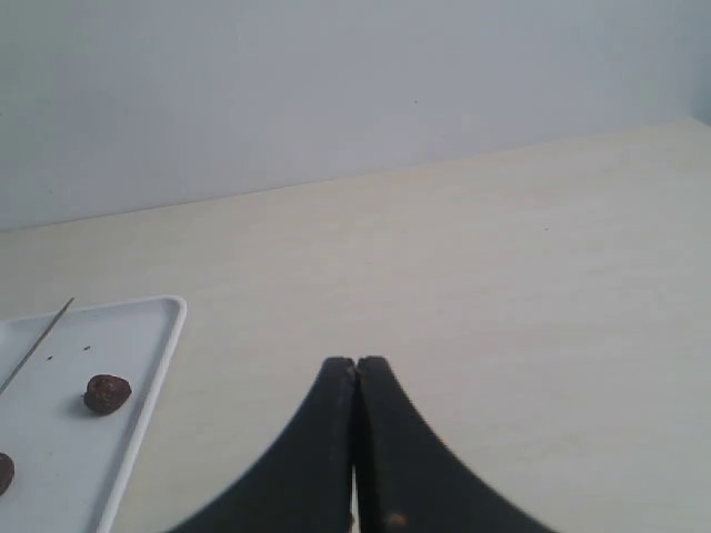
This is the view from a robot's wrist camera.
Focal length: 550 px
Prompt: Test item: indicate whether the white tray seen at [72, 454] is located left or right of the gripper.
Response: Left.

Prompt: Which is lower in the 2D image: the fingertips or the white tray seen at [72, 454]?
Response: The white tray seen at [72, 454].

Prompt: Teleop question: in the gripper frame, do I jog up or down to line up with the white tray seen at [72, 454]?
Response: Down.

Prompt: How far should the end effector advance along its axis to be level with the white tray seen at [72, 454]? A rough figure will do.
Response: 19 cm.

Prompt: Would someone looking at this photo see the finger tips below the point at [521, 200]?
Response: Yes.

